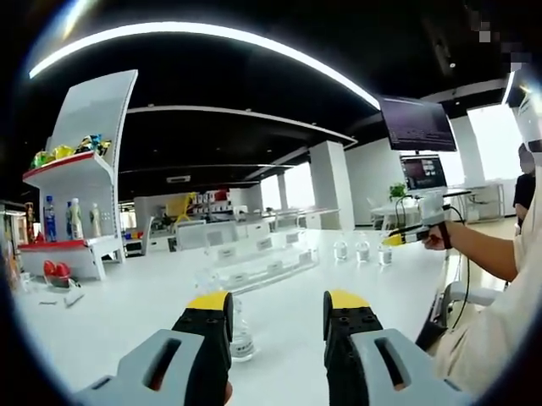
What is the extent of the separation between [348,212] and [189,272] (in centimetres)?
453.5

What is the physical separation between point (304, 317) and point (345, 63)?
293.9 cm

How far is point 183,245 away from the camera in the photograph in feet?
3.614

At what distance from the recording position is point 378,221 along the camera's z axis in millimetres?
2360

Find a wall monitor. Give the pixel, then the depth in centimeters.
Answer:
(417, 123), 72.7 centimeters

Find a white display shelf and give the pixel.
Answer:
(80, 169)

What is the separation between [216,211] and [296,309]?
574.3cm

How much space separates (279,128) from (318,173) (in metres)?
1.702

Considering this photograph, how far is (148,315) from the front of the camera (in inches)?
10.59

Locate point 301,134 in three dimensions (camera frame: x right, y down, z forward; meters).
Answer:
(0.634, -1.818, 4.277)

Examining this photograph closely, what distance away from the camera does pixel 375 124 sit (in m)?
3.825

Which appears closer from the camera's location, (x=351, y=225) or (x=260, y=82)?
(x=260, y=82)

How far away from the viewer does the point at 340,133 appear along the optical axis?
426.0 cm

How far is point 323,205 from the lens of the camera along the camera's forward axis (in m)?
4.770

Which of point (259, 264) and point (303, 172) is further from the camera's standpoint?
point (303, 172)

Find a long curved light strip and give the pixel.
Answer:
[213, 30]

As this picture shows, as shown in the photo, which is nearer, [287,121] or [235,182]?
[287,121]

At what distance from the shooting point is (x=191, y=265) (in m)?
0.706

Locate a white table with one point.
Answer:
[127, 313]

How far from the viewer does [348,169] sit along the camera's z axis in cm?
541.5

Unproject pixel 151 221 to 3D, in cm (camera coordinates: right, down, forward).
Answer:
(-109.5, 12.9, 127.9)
